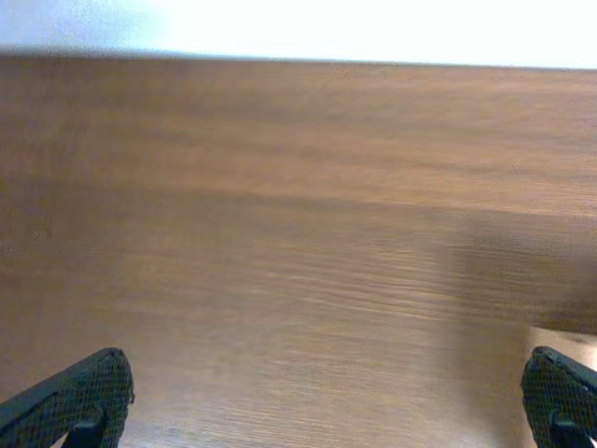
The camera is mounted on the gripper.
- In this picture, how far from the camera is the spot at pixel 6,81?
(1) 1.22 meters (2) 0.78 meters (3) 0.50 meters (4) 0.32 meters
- (3)
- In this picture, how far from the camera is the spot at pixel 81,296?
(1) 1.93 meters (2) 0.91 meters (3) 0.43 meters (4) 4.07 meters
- (3)
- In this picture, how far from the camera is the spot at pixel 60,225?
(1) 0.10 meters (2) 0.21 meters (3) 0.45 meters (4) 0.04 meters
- (3)
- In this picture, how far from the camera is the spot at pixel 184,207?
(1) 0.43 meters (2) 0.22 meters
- (1)
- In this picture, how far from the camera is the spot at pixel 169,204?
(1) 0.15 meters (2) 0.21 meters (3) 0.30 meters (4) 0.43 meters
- (4)
